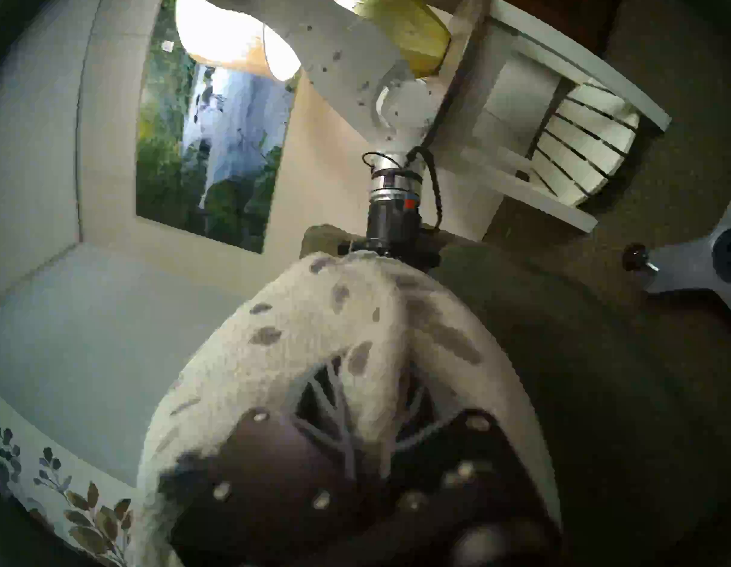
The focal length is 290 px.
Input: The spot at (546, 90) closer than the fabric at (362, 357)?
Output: no
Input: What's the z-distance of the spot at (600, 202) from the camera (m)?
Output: 0.807
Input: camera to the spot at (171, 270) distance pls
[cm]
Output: 174.1
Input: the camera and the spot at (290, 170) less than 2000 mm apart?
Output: yes
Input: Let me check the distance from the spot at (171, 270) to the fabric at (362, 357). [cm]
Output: 205.0
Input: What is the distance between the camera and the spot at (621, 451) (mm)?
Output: 196
